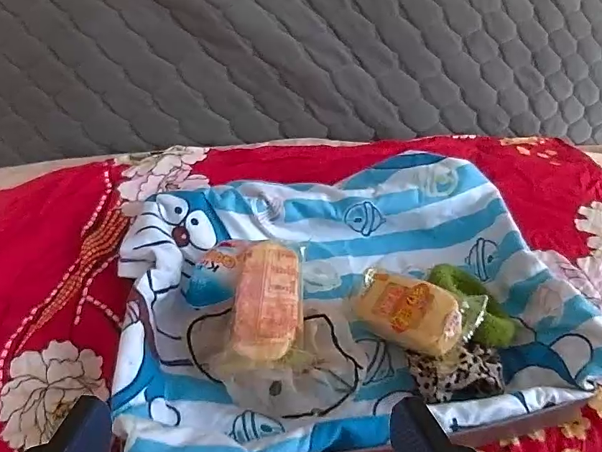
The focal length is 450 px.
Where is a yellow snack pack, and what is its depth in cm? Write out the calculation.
Position in the image: (406, 312)
Edges: (396, 344), (424, 280)
Size in the image = √((424 − 396)² + (344 − 280)²) = 70 px
Real size ≈ 4.5 cm
Distance = focal length × real size ÷ size in the image = 450 × 4.5 ÷ 70 = 28.9 cm
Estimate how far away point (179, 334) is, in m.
0.315
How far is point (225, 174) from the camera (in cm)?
47.6
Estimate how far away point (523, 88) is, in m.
0.550
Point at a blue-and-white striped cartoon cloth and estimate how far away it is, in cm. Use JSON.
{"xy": [414, 211], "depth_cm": 36.0}
